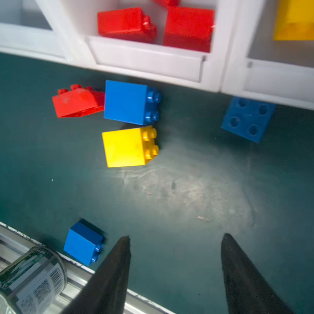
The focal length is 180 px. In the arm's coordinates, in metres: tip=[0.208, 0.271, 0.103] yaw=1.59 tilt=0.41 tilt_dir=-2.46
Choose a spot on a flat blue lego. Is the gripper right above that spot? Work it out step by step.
Flat blue lego: pixel (248, 120)
Where the gripper would land: (192, 183)
Gap right in the picture ≈ 0.047 m
Gap up in the picture ≈ 0.062 m
Picture right, in the arm's axes = (cos(yaw), sin(yaw)) = (cos(1.59), sin(1.59)) = (-0.019, 1.000)
Picture up, in the arm's axes = (-sin(yaw), cos(yaw)) = (-1.000, -0.019)
Move = gap right × picture right + gap up × picture up = 0.047 × (-0.019, 1.000) + 0.062 × (-1.000, -0.019) = (-0.063, 0.046) m
Goal = tip + move = (0.208, 0.271) + (-0.063, 0.046) = (0.145, 0.317) m
Length of the move = √((-0.063)² + 0.046²) = 0.078 m
Lined up (within 0.02 m)? 0.078 ≥ 0.02, so no
